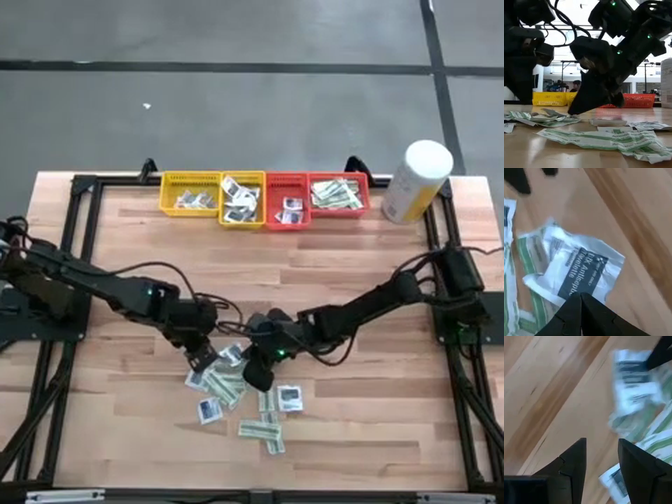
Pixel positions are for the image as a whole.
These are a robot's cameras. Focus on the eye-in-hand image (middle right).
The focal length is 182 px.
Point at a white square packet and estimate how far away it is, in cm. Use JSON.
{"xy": [568, 288], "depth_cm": 11.6}
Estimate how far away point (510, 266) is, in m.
0.141
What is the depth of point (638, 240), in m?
0.112
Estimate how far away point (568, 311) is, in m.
0.079
